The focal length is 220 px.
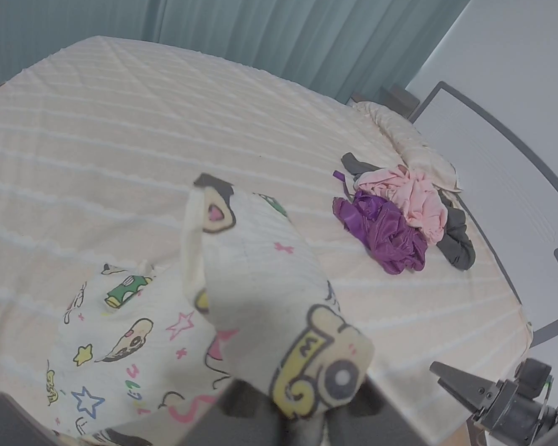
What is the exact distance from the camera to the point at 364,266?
1.291 ft

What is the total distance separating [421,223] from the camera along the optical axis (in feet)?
1.439

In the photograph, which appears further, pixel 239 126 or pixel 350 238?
pixel 239 126

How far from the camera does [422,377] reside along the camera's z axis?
0.909ft

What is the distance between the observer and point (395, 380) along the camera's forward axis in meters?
0.264

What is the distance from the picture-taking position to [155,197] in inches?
12.68

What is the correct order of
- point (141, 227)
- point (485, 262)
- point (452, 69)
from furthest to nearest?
point (452, 69)
point (485, 262)
point (141, 227)

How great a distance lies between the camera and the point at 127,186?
31.4 centimetres

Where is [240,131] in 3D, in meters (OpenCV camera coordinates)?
(-0.102, -0.232, 0.527)

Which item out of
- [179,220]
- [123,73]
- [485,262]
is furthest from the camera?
[485,262]

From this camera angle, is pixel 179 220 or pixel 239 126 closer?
pixel 179 220

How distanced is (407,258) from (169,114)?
2.096 feet

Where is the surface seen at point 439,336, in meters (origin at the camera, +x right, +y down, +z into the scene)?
(0.325, 0.237, 0.345)

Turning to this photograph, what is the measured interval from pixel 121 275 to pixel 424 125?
1599 mm

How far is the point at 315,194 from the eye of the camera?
0.477 metres

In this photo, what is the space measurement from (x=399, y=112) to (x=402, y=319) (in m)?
1.487

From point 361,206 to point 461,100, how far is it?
1.190 metres

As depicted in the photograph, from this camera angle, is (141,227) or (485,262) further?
(485,262)

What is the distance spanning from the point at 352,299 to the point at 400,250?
0.498ft

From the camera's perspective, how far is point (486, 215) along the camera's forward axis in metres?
0.755

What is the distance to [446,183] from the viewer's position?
0.875 meters

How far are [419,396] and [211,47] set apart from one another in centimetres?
169.1

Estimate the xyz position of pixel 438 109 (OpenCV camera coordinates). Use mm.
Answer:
(979, -718, 1043)
